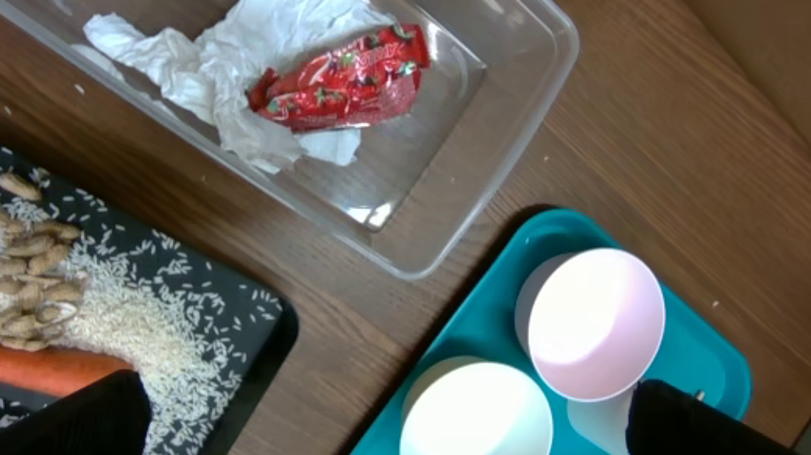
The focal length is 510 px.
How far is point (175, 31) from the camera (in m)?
0.31
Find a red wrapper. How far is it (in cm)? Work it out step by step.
Pixel: (351, 88)
Endpoints: (265, 116), (428, 58)
Span in the image = √((428 − 265)² + (116 − 58)²) = 173 px
Real span ≈ 11.2 cm
Distance from the camera = focal length × real span / span in the image = 510 × 11.2 / 173 = 33.0 cm
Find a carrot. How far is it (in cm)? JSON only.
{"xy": [50, 371], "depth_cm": 32.1}
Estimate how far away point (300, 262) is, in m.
0.38
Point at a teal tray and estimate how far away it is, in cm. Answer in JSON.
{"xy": [697, 363], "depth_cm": 47.3}
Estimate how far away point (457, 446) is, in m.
0.41
